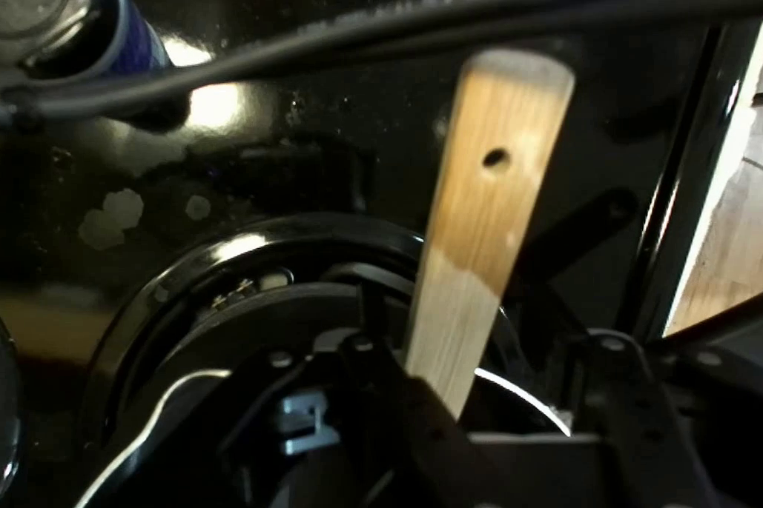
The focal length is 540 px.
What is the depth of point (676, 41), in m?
0.284
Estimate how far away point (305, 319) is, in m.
0.227
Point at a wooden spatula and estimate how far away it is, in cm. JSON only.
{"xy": [515, 87], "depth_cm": 10.6}
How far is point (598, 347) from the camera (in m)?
0.128
